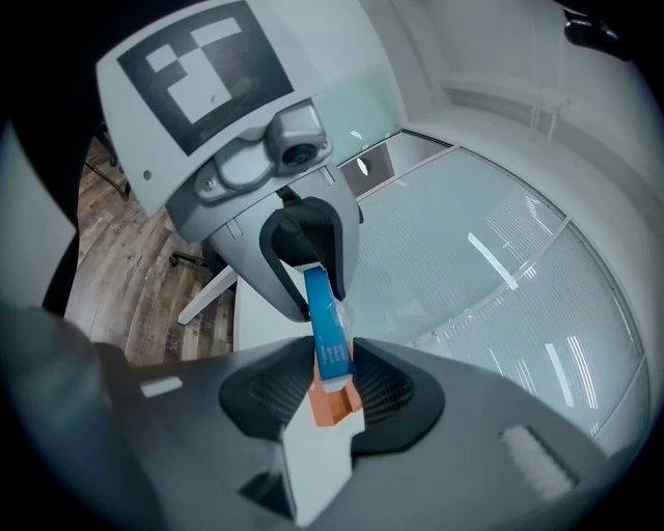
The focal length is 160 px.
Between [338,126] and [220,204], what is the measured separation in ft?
6.981

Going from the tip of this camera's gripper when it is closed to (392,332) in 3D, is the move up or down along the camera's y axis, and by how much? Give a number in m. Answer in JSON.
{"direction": "down", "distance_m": 0.316}

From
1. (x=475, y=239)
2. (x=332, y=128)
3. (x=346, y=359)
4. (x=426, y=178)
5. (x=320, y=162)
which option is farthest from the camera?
(x=332, y=128)

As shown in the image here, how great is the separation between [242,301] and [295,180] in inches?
14.99

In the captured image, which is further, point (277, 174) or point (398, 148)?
point (398, 148)

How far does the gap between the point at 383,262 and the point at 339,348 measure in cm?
90.2

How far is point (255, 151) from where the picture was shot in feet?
0.264

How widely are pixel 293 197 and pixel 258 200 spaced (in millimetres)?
26

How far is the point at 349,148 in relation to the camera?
5.716 feet

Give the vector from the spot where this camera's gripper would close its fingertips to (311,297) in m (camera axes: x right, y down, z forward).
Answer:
(-0.007, -0.027, 0.002)

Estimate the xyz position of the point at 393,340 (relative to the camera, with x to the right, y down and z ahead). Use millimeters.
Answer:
(311, 405, 704)

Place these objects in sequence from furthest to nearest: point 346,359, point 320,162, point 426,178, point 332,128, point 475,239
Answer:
point 332,128
point 426,178
point 475,239
point 320,162
point 346,359

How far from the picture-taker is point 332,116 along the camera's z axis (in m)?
1.430

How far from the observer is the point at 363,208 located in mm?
1198

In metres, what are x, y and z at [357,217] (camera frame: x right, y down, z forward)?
(0.021, -0.036, 0.125)

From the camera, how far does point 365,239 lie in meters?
1.059

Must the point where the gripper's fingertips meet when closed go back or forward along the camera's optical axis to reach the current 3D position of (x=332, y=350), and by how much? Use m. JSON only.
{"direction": "back", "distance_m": 0.024}

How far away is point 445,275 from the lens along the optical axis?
28.60 inches

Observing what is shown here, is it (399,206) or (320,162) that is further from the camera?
(399,206)

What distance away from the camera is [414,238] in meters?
0.904

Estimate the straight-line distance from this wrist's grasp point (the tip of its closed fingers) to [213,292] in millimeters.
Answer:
687

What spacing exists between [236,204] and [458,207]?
1.216 meters

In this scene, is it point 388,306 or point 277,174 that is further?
point 388,306

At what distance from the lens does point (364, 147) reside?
1.765 meters

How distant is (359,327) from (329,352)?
0.812 m

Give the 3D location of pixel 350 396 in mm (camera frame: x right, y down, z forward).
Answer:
(59, 444, 410)

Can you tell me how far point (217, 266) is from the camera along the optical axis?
71.1 cm
